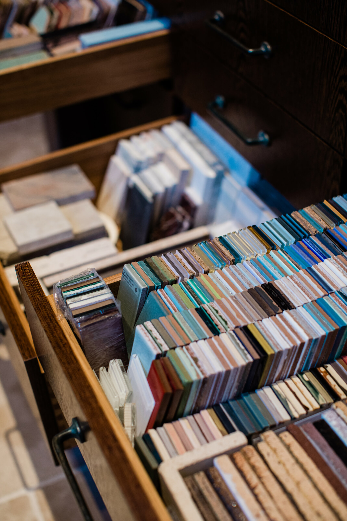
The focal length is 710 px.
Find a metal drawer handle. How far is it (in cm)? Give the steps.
Location: (238, 45)
Edges: (206, 20), (268, 56)
Apparent size = sqrt((268 - 206)^2 + (56 - 20)^2) = 72 px
Physical size ≈ 13.0 cm
Distance = focal length * physical size / apparent size = 710 * 13.0 / 72 = 128.2 cm
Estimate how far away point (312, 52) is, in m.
1.162
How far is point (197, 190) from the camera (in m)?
1.592
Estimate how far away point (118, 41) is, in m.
1.561
